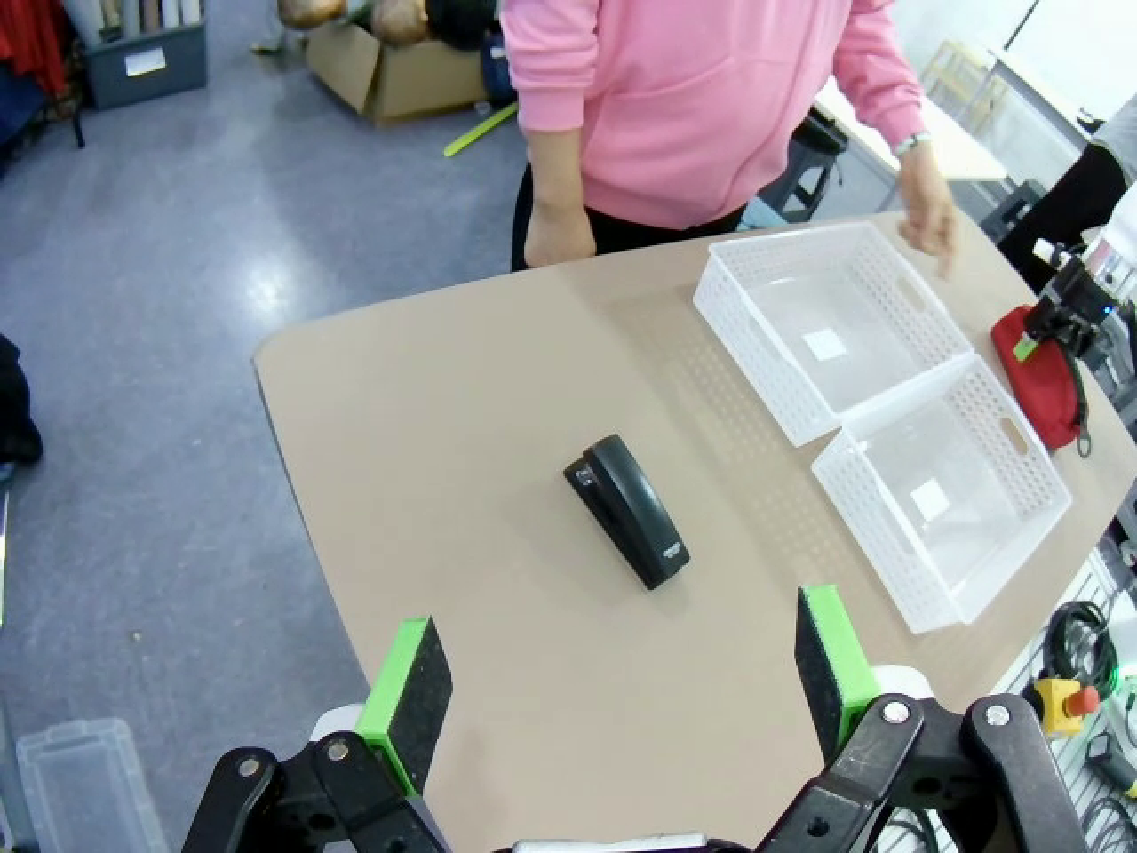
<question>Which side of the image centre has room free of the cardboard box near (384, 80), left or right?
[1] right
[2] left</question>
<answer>[1]</answer>
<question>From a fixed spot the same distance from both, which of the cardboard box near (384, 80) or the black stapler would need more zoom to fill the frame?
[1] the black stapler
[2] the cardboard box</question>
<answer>[1]</answer>
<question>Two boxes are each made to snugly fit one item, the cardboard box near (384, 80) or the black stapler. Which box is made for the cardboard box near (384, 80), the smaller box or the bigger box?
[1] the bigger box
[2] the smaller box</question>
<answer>[1]</answer>
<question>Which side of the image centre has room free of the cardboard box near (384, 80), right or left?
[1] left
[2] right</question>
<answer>[2]</answer>
